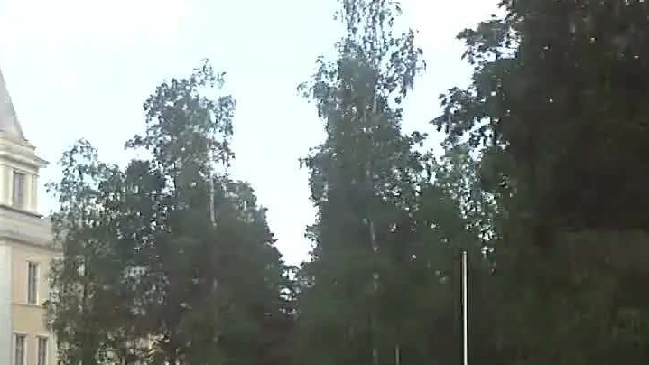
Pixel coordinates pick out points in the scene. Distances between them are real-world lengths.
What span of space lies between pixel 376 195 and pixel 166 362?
13.5 meters

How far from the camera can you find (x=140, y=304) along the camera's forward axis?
50921 millimetres

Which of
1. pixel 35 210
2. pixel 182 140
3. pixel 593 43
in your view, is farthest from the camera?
pixel 35 210

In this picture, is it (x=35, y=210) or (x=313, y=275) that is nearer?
(x=313, y=275)

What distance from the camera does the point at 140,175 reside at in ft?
168

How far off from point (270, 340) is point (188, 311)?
9.29 meters

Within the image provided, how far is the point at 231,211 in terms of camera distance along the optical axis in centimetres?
5154

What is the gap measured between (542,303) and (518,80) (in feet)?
13.7

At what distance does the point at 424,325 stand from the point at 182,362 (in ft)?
38.4

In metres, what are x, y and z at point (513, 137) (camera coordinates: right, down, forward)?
(2.34, -0.55, 15.99)

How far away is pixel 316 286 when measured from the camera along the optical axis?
144 ft

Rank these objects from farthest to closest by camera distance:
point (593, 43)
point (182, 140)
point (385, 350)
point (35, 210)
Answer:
1. point (35, 210)
2. point (182, 140)
3. point (385, 350)
4. point (593, 43)

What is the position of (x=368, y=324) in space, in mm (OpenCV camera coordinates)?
(1477, 4754, 42522)

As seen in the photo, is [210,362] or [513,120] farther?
[210,362]

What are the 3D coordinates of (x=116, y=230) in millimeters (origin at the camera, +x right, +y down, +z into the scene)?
(-8447, 1960, 51338)

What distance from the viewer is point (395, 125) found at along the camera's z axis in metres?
44.1

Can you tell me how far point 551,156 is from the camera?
15.4m

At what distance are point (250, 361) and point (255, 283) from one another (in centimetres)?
340

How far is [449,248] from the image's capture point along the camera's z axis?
4443cm

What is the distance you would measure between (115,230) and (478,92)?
120 ft

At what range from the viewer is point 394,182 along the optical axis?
1720 inches

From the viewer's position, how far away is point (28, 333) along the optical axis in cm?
6677

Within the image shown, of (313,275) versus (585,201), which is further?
(313,275)
